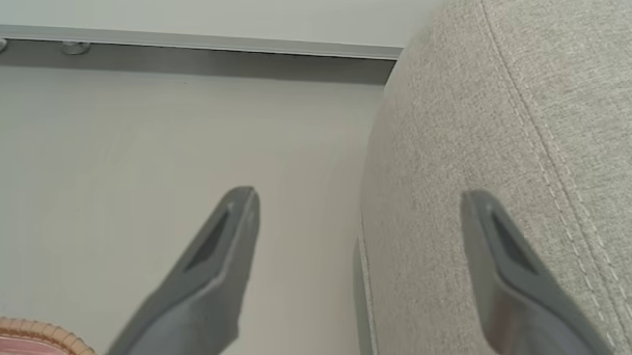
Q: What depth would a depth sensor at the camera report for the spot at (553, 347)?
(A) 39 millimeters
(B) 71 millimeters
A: (B) 71 millimeters
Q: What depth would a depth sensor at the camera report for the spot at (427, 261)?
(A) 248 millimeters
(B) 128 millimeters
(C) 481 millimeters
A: (A) 248 millimeters
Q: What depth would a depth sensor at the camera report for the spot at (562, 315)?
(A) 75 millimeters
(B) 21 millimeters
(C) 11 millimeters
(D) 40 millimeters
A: (A) 75 millimeters
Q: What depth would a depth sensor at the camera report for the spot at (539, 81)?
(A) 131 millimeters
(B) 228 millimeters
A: (B) 228 millimeters
